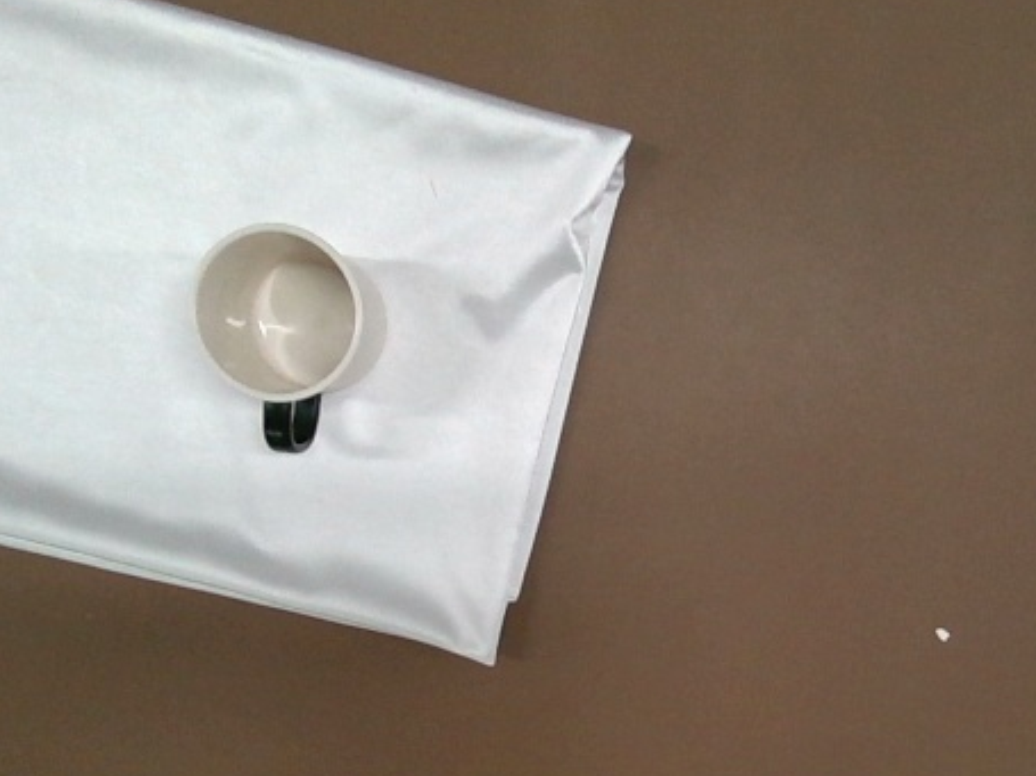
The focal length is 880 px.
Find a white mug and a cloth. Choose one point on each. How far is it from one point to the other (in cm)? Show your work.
White mug: pixel (278, 312), depth ≈ 55.8 cm
Cloth: pixel (71, 269), depth ≈ 55.0 cm
Offset in the image plane ≈ 13.1 cm
Depth offset = 55.8 − 55.0 = 0.8 cm
Distance = √(offset in the image plane² + depth offset²) = √(13.1² + 0.8²) = 13.1 cm
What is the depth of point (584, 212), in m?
0.54
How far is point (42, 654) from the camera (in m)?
0.58
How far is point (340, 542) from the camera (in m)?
0.57
